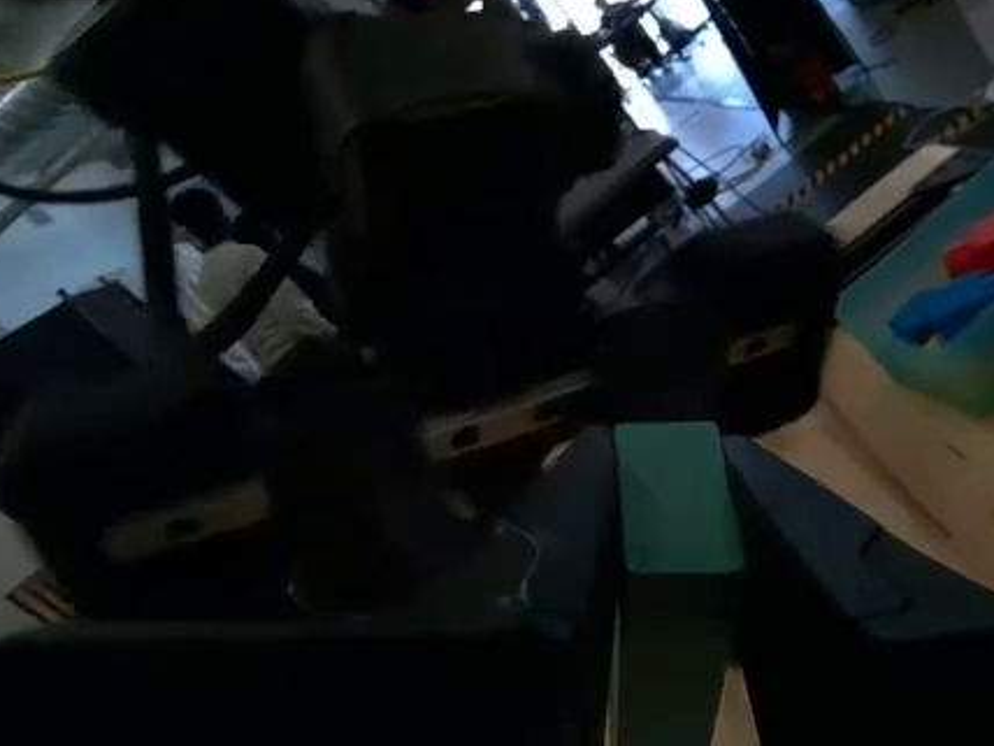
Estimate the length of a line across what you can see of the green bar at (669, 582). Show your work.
Real size ≈ 1.3 cm
Edges: (625, 582), (739, 584)
Size in pixels = sqrt((739 - 625)^2 + (584 - 582)^2) = 114 px
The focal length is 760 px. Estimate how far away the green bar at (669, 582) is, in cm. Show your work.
Distance = focal length * real size / size in pixels = 760 * 1.3 / 114 = 8.7 cm
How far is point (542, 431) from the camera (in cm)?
18.4
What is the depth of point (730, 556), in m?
0.09
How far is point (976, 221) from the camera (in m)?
0.54
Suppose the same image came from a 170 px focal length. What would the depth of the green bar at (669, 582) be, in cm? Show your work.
Distance = focal length * real size / size in pixels = 170 * 1.3 / 114 = 1.9 cm
